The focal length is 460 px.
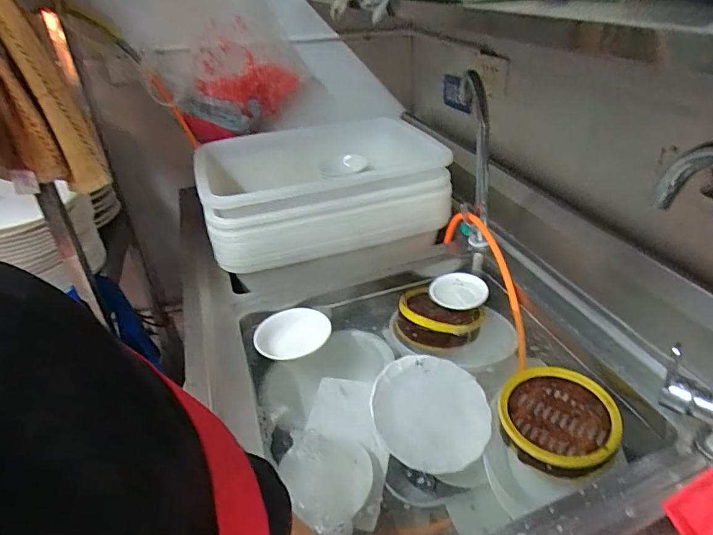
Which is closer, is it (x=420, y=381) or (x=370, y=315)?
(x=420, y=381)

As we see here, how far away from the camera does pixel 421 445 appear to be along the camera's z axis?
0.648 m

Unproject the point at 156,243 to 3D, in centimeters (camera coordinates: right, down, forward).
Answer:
(-61.4, -7.3, 148.9)

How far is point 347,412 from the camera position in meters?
0.692

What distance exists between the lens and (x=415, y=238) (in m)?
1.033

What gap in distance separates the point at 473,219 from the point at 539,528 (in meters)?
0.603

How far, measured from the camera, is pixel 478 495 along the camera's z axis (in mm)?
629

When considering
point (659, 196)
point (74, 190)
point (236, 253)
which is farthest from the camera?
point (236, 253)

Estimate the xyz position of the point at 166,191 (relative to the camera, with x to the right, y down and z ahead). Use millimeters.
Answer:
(-534, -215, 1364)

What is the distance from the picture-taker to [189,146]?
1.217m

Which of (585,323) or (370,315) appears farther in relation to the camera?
(370,315)

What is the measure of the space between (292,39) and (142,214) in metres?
0.684

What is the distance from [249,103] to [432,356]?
851 millimetres

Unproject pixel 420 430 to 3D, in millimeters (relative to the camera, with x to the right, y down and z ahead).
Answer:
(94, 239, 666)

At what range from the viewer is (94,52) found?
113.7cm

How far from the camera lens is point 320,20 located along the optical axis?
4.044 feet

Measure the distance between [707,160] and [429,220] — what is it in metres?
0.600

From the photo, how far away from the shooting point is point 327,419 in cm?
68.4

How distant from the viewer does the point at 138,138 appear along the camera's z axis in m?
1.283

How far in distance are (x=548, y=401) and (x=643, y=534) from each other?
0.667ft

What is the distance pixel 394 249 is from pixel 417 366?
33.7cm

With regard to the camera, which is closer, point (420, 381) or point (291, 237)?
point (420, 381)

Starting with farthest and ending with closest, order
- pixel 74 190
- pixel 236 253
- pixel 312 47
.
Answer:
1. pixel 312 47
2. pixel 236 253
3. pixel 74 190
